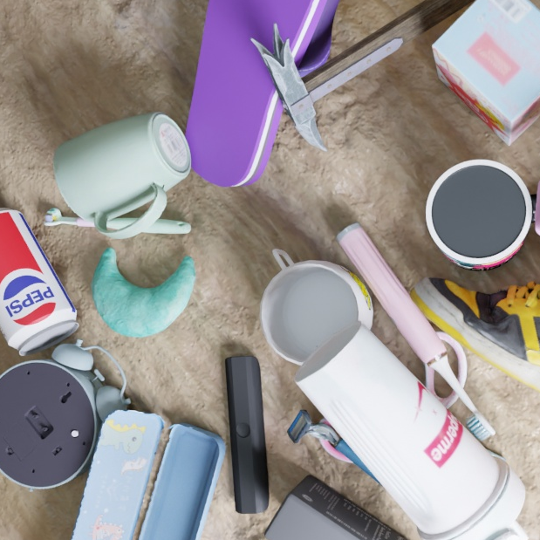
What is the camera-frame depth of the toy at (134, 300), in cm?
77.1
